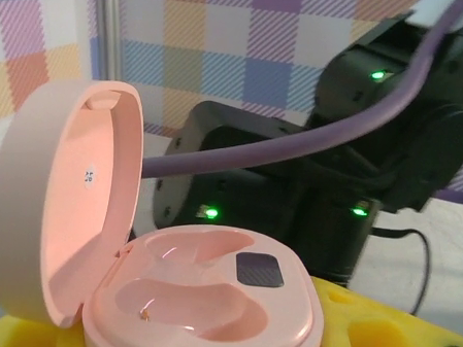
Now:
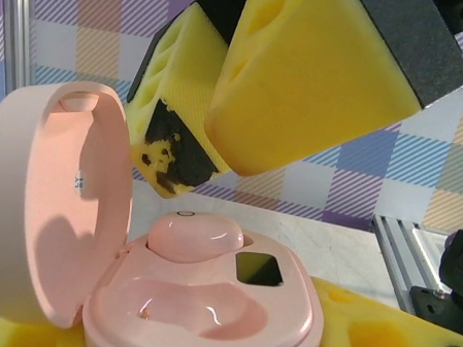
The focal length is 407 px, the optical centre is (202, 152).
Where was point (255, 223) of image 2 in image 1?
hidden
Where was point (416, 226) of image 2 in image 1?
out of view
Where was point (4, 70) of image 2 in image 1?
[97, 47]
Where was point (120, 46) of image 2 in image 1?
[206, 17]
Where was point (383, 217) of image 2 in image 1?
out of view
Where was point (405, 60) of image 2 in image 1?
moved
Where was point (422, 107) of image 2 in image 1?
moved
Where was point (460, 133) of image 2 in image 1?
out of view
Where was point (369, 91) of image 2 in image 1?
out of view
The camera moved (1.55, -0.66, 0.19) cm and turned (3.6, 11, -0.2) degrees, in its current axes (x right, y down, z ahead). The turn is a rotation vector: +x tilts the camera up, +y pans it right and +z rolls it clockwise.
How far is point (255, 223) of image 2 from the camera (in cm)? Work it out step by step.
Same point in image 1: hidden, so can't triangulate
Depth by eye ≈ 66.9 cm
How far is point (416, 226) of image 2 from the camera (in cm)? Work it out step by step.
Same point in image 1: out of view, so can't triangulate
Depth by eye ≈ 73.9 cm
